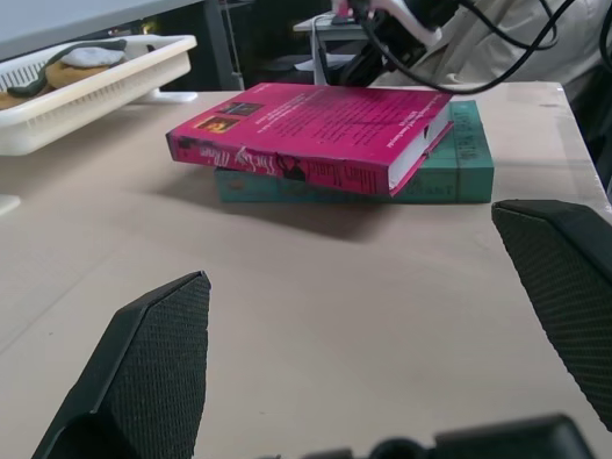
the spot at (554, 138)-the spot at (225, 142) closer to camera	the spot at (225, 142)
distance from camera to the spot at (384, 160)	328 millimetres
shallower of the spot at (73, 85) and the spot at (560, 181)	the spot at (560, 181)
